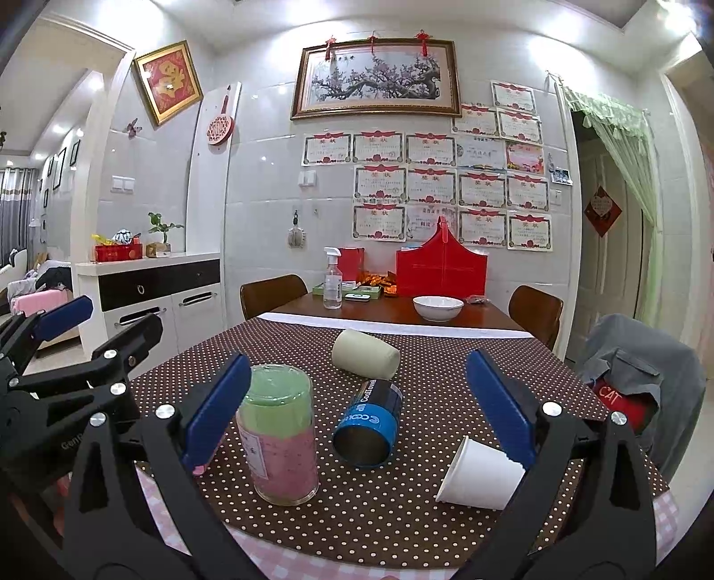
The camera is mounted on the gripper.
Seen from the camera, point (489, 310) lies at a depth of 0.98 m.
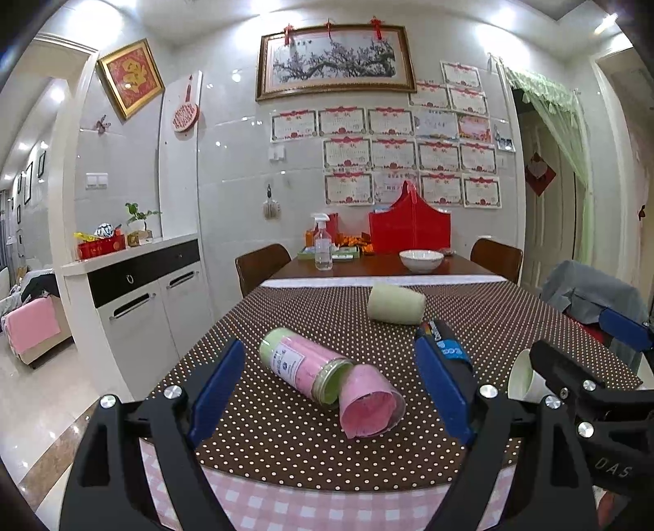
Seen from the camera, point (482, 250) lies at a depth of 1.14 m.
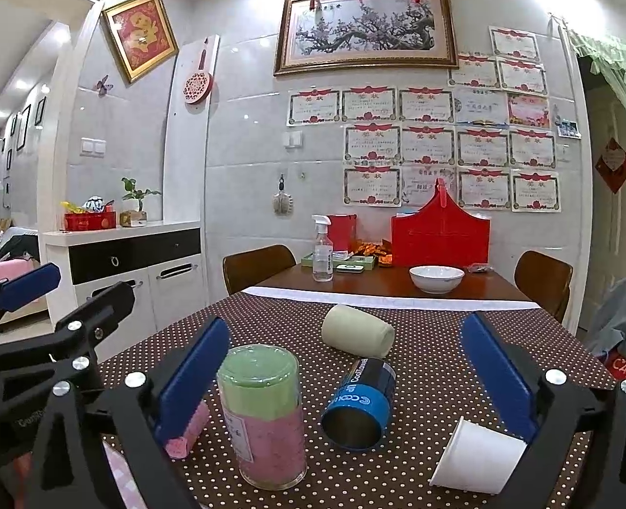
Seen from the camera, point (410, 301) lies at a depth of 0.75 m.
